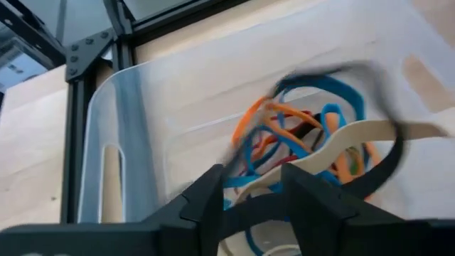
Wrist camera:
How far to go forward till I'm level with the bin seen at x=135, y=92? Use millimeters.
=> I'd say 153 millimeters.
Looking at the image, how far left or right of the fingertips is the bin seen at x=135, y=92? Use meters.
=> Just about 0.113 meters left.
